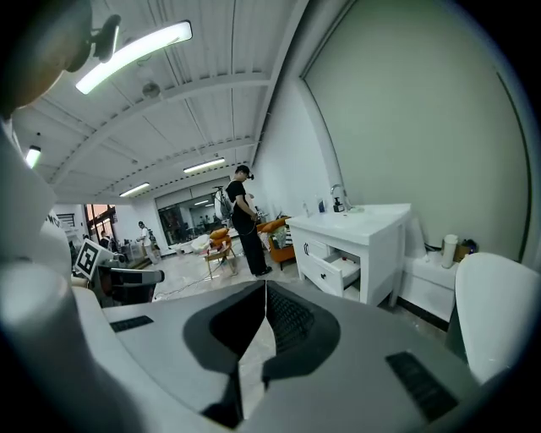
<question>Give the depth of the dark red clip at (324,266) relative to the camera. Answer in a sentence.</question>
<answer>The camera can't see the dark red clip from here.</answer>
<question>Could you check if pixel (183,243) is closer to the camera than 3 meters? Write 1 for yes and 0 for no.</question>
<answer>0</answer>
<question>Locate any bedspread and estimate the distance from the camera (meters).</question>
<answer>I don't see the bedspread anywhere in the frame.</answer>
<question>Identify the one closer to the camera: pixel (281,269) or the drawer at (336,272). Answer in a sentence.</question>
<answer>The nearer one is the drawer at (336,272).</answer>
